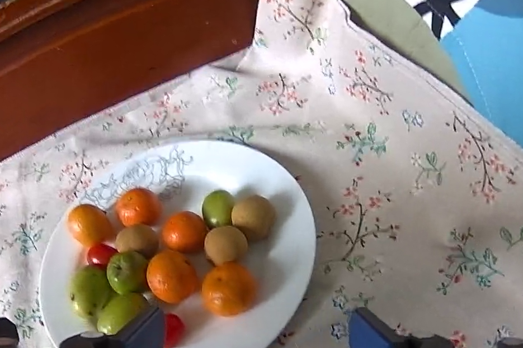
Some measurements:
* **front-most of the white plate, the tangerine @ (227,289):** the tangerine
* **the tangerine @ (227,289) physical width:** 33mm
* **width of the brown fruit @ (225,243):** 26mm
